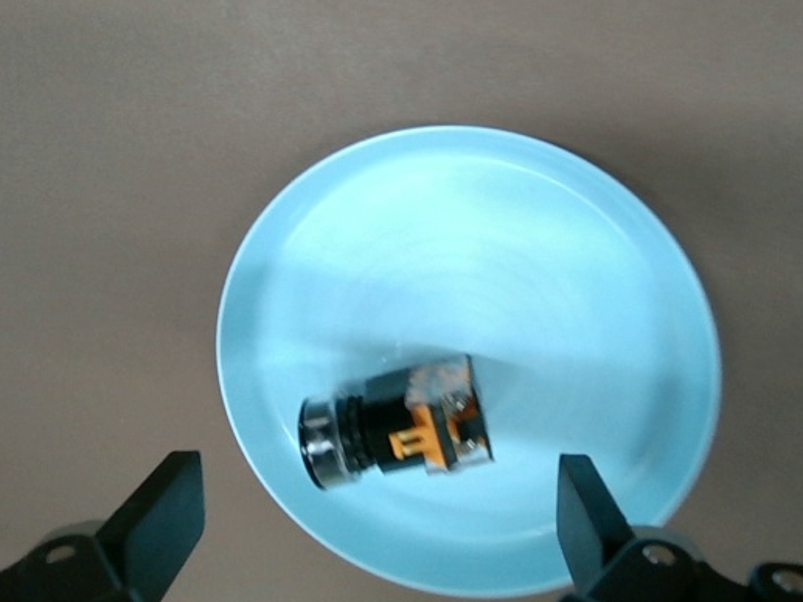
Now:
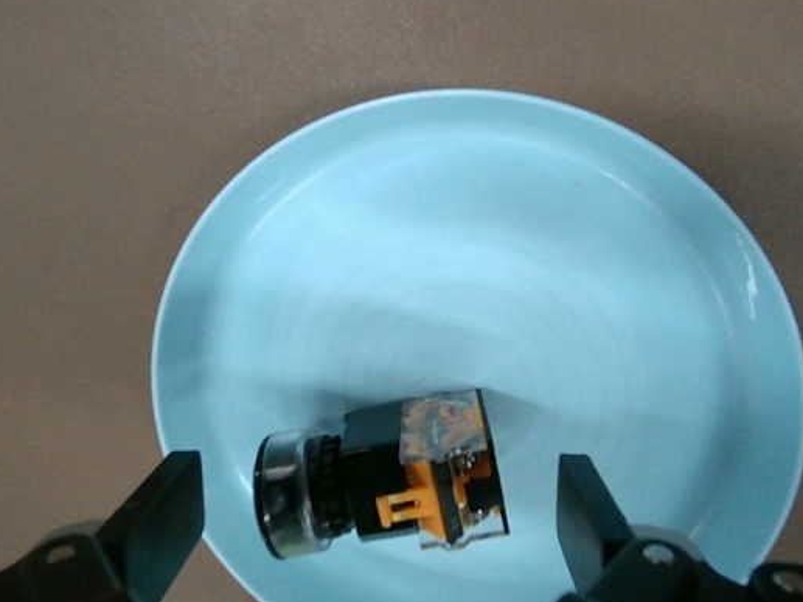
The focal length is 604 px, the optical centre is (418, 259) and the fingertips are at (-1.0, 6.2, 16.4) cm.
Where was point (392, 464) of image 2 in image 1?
[401, 411]
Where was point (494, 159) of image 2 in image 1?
[469, 175]
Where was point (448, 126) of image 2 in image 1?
[430, 153]
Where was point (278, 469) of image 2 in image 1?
[316, 421]
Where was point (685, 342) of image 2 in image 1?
[628, 311]
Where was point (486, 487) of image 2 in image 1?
[474, 425]
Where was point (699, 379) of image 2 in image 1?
[640, 340]
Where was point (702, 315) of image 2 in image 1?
[638, 290]
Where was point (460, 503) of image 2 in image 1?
[453, 436]
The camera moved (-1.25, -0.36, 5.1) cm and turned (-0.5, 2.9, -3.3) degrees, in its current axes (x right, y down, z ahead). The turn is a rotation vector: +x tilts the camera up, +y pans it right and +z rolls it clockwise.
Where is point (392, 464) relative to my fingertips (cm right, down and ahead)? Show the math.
In image 1: (401, 411)
Lens distortion: small
Without the rotation = (401, 411) rotated by (0.5, -2.9, 3.3) degrees = (362, 404)
Parallax in y = 404 - 464 = -60 px
Pixels from centre = 404 - 259 = 145 px
Depth = (focal length * move down - pixels from centre * move ahead) / parallax = (604 * (-0.36) - 145 * 5.1) / (-60) = (-217.44 - 739.5) / (-60) = -956.94 / (-60) = 15.9 cm
Right of the camera = (x - centre x) * depth / focal length = (392 - 418) * 15.9 / 604 = -0.7 cm
Down from the camera = (y - centre y) * depth / focal length = (464 - 259) * 15.9 / 604 = 5.4 cm
Offset = (right, down, depth) - fingertips = (-0.7, 5.4, 15.9) - (-1.0, 6.2, 16.4) = (0.3, -0.8, -0.5) cm
Between the fingers? yes
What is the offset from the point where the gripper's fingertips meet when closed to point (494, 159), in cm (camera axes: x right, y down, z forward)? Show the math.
In image 1: (469, 175)
Lens distortion: small
Without the rotation = (469, 175) rotated by (0.5, -2.9, 3.3) degrees = (443, 172)
Parallax in x = 443 - 494 = -51 px
Pixels from centre = 443 - 418 = 25 px
Depth = (focal length * move right - pixels from centre * move ahead) / parallax = (604 * (-1.25) - 25 * 5.1) / (-51) = (-755 - 127.5) / (-51) = -882.5 / (-51) = 17.3 cm
Right of the camera = (x - centre x) * depth / focal length = (494 - 418) * 17.3 / 604 = 2.2 cm
Down from the camera = (y - centre y) * depth / focal length = (159 - 259) * 17.3 / 604 = -2.9 cm
Offset = (right, down, depth) - fingertips = (2.2, -2.9, 17.3) - (-1.0, 6.2, 16.4) = (3.2, -9.1, 0.9) cm
Between the fingers? no
